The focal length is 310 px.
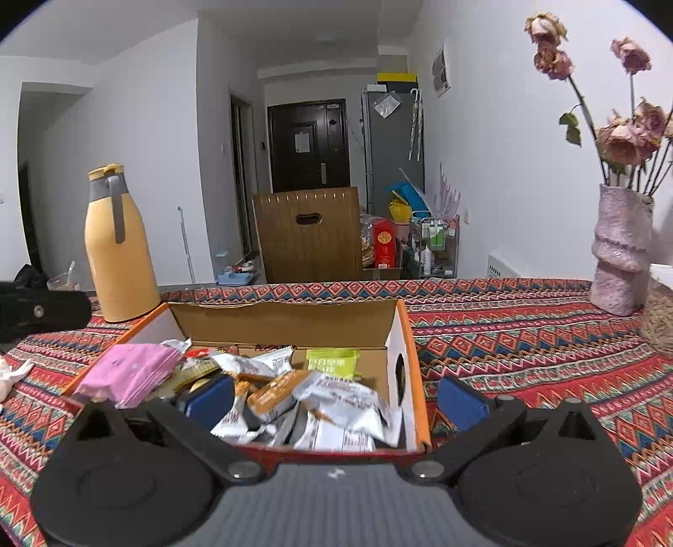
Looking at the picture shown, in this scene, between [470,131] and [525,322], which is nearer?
[525,322]

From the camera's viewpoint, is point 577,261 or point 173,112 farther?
point 173,112

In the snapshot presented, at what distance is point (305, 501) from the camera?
0.154 feet

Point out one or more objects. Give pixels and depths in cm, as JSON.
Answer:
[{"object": "pink packet", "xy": [131, 373], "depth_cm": 20.1}, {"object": "green packet", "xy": [332, 363], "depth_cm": 30.3}, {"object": "box", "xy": [295, 324], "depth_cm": 39.5}]

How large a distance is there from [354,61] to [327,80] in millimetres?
525

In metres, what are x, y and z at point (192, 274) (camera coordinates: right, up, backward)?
(-1.377, 0.275, -2.748)

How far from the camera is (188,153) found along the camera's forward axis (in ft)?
7.51

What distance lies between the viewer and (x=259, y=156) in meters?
3.97

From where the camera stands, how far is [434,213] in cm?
243.7

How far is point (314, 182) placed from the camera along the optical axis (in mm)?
4479

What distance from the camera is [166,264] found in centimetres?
271.7

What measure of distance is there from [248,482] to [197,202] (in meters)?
2.87

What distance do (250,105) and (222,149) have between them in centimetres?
120.6

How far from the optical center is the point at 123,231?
1.512ft

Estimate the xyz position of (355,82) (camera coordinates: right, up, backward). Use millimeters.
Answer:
(254, 3237, -3742)

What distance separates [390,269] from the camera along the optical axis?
1888mm

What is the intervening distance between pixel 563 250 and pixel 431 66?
6.592 feet

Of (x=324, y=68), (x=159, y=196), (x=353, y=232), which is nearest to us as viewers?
(x=353, y=232)
